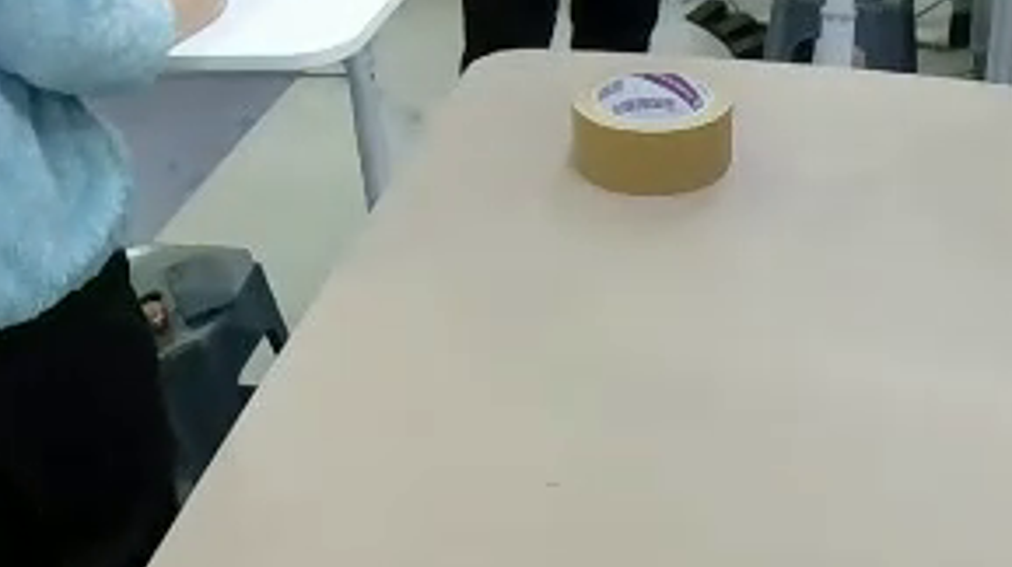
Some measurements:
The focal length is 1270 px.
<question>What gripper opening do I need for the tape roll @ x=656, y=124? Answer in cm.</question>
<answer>10.5 centimeters</answer>
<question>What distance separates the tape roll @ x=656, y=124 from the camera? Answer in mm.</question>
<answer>791 millimeters</answer>
